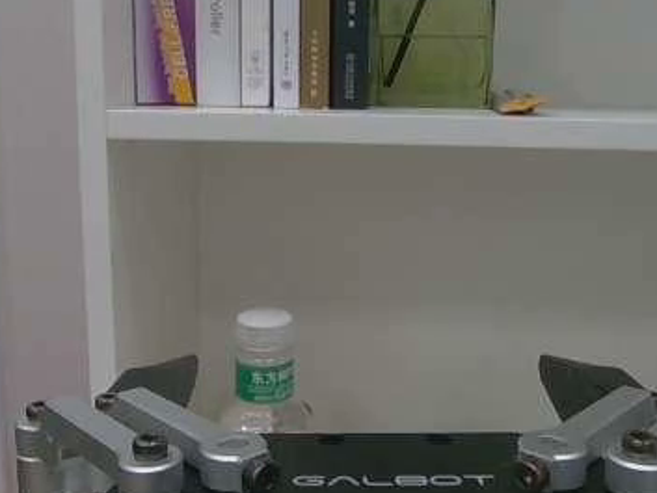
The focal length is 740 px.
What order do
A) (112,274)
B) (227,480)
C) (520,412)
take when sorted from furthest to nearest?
(520,412), (112,274), (227,480)

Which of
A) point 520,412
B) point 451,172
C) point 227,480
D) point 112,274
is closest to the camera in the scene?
point 227,480

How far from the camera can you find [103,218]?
0.468m

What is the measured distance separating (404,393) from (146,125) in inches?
16.23

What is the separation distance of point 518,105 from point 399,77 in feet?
0.367

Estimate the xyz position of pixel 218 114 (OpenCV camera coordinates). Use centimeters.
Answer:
(-6.8, -8.2, 45.0)

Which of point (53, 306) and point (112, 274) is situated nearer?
point (112, 274)

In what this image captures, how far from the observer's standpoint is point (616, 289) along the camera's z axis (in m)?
0.711

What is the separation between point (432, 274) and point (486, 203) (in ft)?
0.281

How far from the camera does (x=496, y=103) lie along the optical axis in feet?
1.765

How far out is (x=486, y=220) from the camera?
27.57 inches

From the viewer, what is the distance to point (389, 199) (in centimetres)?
70.0

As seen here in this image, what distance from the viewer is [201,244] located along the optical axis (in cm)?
71.8

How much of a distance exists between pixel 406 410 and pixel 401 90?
0.344 metres

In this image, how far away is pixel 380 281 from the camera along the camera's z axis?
2.359 ft

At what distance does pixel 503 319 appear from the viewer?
2.371 ft

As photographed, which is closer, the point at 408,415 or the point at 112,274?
the point at 112,274

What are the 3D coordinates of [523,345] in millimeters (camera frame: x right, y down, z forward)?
(192, 96, 728)

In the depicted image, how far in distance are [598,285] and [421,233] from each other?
0.179m

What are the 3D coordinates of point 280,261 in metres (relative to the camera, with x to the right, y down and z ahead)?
(-0.047, 0.014, 0.719)

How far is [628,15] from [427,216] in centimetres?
25.8

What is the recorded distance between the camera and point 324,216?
0.707m

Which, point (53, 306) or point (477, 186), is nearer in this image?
point (477, 186)
